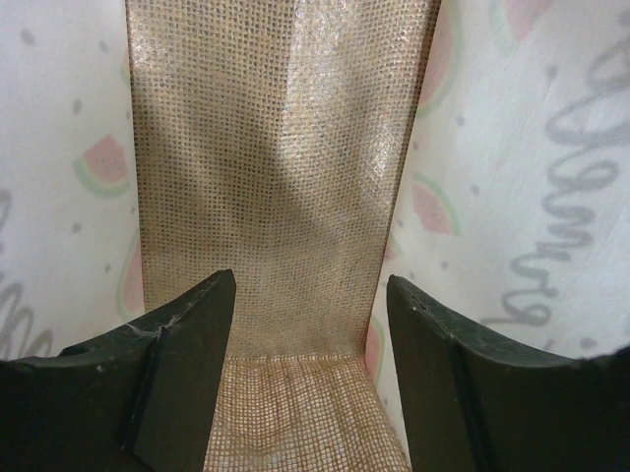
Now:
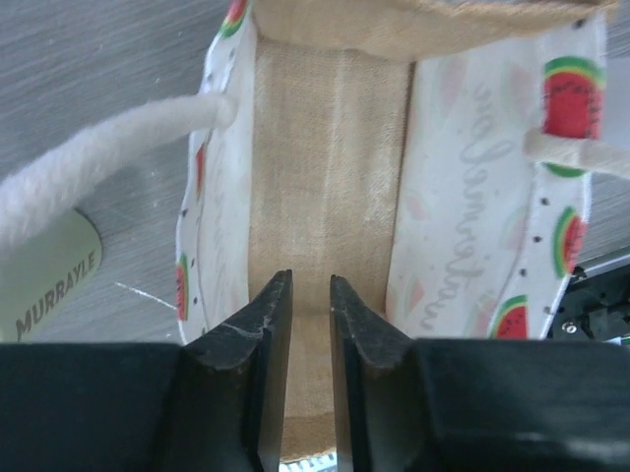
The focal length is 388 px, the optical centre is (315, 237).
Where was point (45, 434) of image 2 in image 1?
on the gripper
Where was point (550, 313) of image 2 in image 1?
moved
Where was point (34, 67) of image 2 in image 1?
out of view
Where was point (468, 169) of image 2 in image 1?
[565, 158]
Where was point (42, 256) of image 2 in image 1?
out of view
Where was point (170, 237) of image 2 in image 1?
hidden
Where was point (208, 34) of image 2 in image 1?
out of view
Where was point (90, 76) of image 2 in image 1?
out of view
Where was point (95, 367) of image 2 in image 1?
on the gripper
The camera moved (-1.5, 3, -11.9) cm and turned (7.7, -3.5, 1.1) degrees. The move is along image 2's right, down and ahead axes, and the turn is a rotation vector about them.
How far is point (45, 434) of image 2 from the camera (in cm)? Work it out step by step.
In image 1: it moves with the camera, so can't triangulate
Estimated depth ~ 3.1 cm
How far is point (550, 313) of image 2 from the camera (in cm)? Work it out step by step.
In image 1: it moved, so can't triangulate
Estimated depth ~ 17.2 cm
